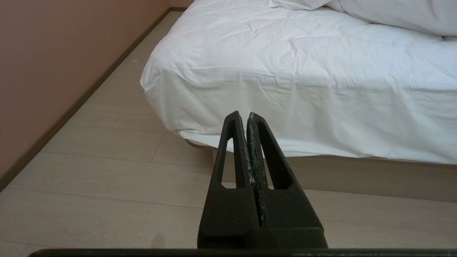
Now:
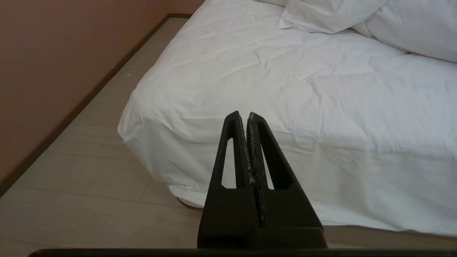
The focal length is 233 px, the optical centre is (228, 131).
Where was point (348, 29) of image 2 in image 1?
[325, 7]
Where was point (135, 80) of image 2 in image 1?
[142, 66]
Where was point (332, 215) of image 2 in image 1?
[308, 147]
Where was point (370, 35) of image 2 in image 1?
[343, 10]
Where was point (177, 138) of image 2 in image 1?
[187, 85]
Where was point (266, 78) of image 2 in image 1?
[256, 39]
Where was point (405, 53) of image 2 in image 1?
[368, 23]
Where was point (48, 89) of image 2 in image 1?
[67, 69]
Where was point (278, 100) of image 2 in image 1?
[264, 53]
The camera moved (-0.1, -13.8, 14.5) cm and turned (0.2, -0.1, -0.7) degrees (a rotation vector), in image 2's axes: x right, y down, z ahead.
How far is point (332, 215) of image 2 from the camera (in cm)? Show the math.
In image 1: (308, 147)
Lens distortion: small
With the camera's turn undone = (308, 147) rotated by (-0.2, 0.1, 0.7) degrees = (308, 149)
Disparity in y = 149 - 215 = -66 px
Pixels from centre = 149 - 131 = 18 px
Depth = (focal length × move down - pixels from centre × move ahead) / disparity = (233 × (-13.8) - 18 × 14.5) / (-66) = (-3215.4 - 261) / (-66) = -3476.4 / (-66) = 52.7 cm
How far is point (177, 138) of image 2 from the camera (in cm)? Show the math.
In image 1: (187, 85)
Lens distortion: small
With the camera's turn undone = (187, 85) rotated by (-0.2, 0.1, 0.7) degrees = (188, 85)
Disparity in y = 85 - 138 = -53 px
Pixels from centre = 85 - 131 = -46 px
Depth = (focal length × move down - pixels from centre × move ahead) / disparity = (233 × (-13.8) - (-46) × 14.5) / (-53) = (-3215.4 - (-667)) / (-53) = -2548.4 / (-53) = 48.1 cm
